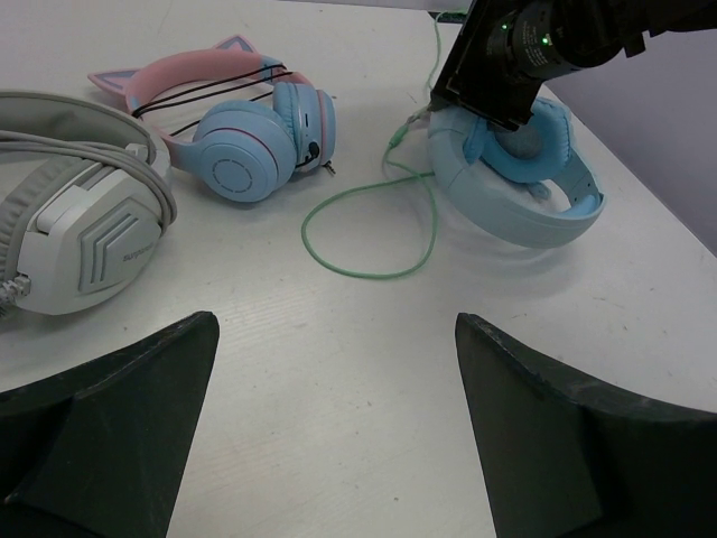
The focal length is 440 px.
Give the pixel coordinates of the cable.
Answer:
(370,240)

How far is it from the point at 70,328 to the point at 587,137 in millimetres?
686

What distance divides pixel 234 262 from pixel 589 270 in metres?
0.372

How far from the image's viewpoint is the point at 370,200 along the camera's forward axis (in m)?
0.445

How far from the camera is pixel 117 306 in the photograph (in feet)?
1.030

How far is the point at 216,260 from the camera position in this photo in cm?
35.8

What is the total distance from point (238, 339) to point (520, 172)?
329 mm

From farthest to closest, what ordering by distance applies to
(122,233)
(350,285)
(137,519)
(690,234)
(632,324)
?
(690,234) → (632,324) → (350,285) → (122,233) → (137,519)

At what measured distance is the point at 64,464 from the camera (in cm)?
7.3

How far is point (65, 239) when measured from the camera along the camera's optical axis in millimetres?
232

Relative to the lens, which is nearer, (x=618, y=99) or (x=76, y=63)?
(x=76, y=63)

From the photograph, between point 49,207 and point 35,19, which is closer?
point 49,207

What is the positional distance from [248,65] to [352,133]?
0.133 metres

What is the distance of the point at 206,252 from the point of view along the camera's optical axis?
1.179 feet

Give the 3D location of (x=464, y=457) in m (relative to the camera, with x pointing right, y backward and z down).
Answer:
(0.084, -0.320, 0.135)

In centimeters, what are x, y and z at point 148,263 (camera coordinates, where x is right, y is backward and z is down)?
(-15.6, -34.0, -0.7)

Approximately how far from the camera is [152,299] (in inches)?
12.77

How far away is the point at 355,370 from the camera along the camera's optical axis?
33.7cm
